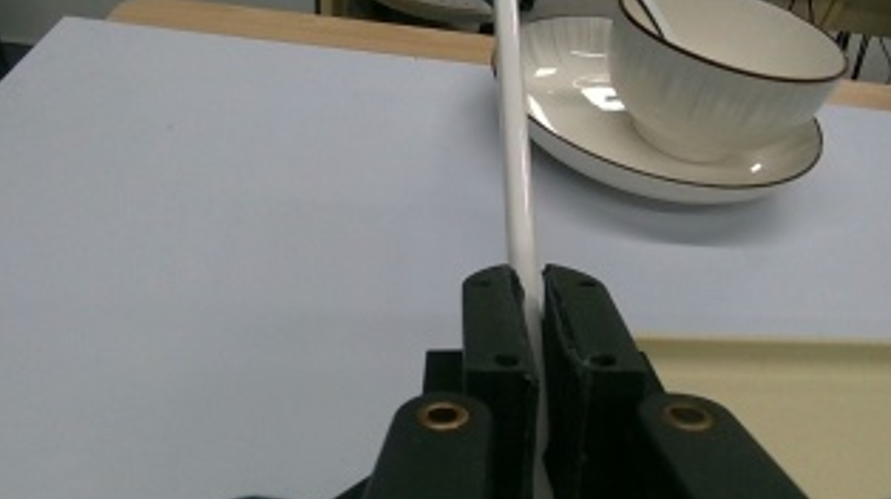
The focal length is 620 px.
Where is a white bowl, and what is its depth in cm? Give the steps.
Pixel: (722, 92)
Opposite edges: (611, 47), (819, 106)
Apparent span = √((819 - 611)² + (106 - 47)²) = 216 px
Physical span ≈ 9.9 cm
Distance = focal length · physical span / apparent span = 620 · 9.9 / 216 = 28.4 cm
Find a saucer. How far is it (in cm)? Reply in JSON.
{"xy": [560, 92], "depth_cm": 36.4}
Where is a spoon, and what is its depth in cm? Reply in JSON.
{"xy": [648, 4], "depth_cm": 31.0}
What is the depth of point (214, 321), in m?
0.217
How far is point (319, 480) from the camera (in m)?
0.181
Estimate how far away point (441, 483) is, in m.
0.061
